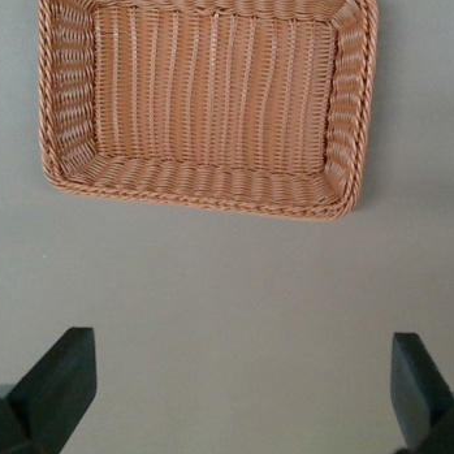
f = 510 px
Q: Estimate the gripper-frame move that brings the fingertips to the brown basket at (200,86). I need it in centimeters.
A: Left 7.6 cm, up 12.0 cm, forward 42.4 cm
